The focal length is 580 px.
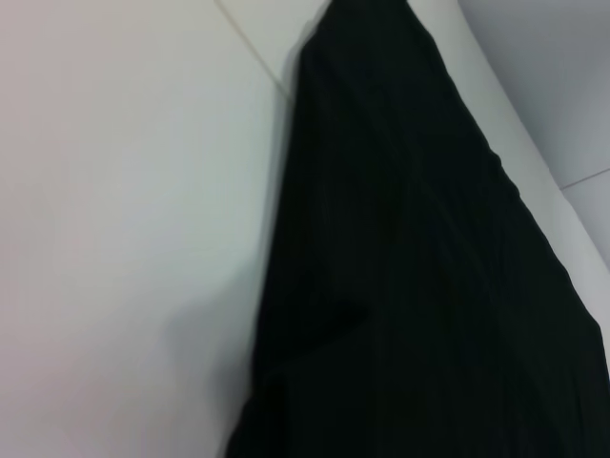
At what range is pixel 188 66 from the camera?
0.785 feet

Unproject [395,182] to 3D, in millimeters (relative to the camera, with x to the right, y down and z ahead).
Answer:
(58, -30, 350)

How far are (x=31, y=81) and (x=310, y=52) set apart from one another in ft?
0.610

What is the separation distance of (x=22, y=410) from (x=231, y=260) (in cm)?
9.3

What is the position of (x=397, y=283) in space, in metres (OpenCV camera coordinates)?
(0.052, 0.027, 0.303)

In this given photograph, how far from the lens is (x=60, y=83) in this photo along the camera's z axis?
0.594 feet

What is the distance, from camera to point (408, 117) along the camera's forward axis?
422mm

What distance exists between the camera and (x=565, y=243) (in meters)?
0.778

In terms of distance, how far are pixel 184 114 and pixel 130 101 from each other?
0.087ft

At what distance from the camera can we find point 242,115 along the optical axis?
25.9 centimetres

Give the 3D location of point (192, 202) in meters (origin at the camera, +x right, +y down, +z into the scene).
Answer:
(-0.038, -0.011, 0.210)

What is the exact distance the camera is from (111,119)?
192 millimetres

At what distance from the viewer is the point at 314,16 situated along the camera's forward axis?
36.8 cm

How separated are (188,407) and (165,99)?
11.3 cm

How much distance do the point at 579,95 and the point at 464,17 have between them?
0.667ft

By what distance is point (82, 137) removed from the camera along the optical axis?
180mm

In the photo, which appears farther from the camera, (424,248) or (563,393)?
(563,393)

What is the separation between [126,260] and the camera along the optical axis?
0.576 feet

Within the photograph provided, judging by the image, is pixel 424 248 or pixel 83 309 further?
pixel 424 248

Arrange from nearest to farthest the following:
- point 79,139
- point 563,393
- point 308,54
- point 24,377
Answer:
1. point 24,377
2. point 79,139
3. point 308,54
4. point 563,393

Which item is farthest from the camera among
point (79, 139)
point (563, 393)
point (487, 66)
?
point (487, 66)

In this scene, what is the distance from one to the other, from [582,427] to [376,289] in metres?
0.310

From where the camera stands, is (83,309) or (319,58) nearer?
(83,309)
